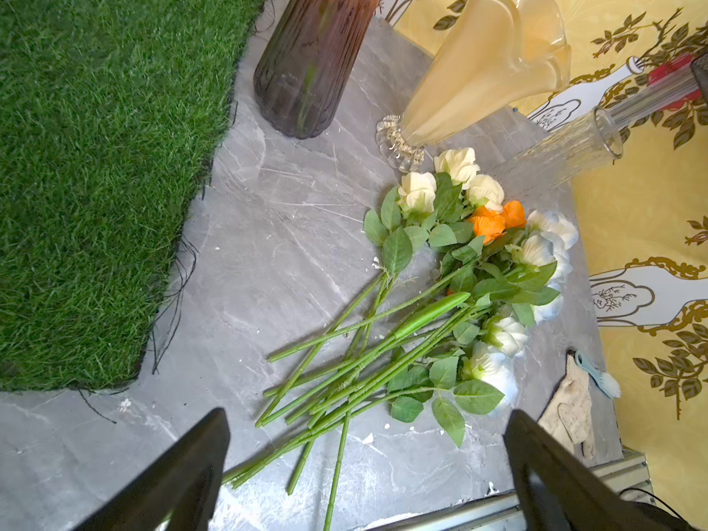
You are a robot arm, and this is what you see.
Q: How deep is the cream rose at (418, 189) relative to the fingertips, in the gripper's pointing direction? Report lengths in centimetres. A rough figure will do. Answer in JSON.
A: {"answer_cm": 34}
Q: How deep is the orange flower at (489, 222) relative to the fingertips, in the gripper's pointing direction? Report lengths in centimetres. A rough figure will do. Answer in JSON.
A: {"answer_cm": 38}
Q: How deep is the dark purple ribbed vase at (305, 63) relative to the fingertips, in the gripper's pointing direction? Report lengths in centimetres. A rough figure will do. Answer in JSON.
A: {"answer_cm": 29}
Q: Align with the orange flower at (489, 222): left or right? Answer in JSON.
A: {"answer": "right"}
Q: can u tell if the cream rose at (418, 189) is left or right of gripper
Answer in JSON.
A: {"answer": "right"}
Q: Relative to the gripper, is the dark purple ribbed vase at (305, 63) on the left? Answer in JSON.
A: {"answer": true}
